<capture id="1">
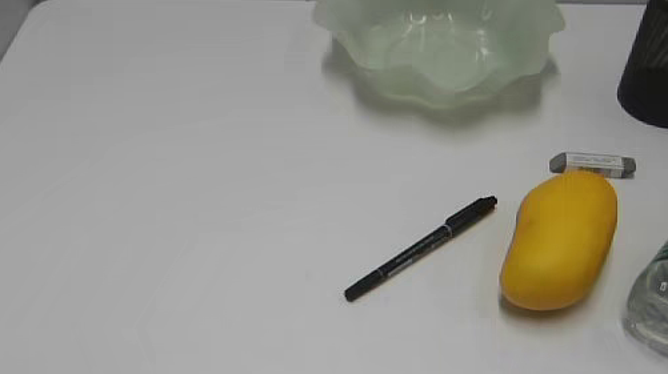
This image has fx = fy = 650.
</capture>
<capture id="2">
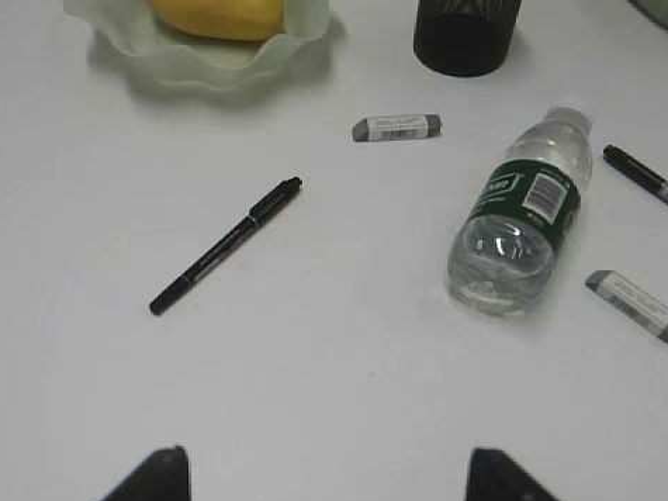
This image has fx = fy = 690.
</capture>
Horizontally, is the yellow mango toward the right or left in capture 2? left
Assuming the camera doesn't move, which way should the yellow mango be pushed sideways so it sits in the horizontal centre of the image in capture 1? left
